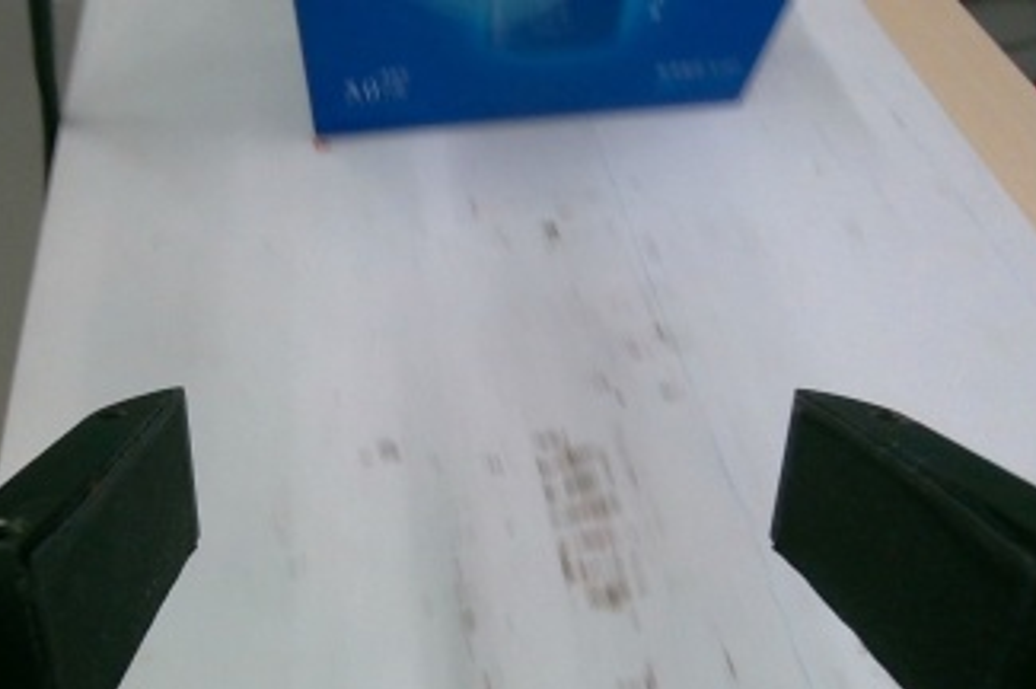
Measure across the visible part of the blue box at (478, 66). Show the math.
Physical span ≈ 23.8 cm
Opposite edges: (307, 66), (753, 66)
Span in the image = 753 - 307 = 446 px
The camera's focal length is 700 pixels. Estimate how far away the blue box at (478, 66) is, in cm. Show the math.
Distance from the camera = focal length · physical span / span in the image = 700 · 23.8 / 446 = 37.4 cm
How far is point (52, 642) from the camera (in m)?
0.063
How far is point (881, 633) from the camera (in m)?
0.080
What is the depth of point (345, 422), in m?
0.296
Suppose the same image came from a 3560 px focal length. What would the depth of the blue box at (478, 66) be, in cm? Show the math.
Distance from the camera = focal length · physical span / span in the image = 3560 · 23.8 / 446 = 190.0 cm
